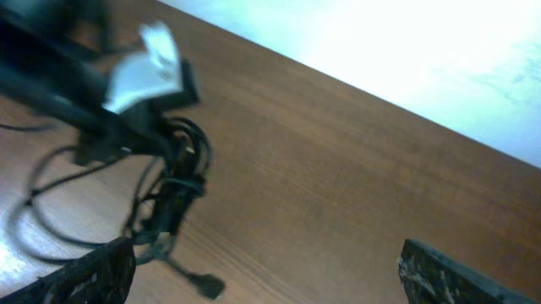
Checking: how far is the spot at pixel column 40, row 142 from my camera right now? Looks like 56.5 cm.
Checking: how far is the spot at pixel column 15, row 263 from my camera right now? Looks like 48.0 cm.
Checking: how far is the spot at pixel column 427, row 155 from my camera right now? Looks like 50.6 cm.
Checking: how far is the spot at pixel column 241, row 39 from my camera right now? Looks like 62.9 cm.
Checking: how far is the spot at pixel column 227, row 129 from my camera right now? Looks like 54.9 cm.
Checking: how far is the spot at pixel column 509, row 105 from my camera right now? Looks like 41.1 cm.
